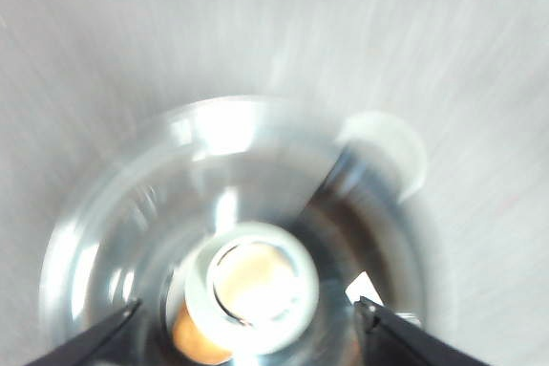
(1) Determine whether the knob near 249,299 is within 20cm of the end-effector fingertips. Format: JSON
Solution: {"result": true}
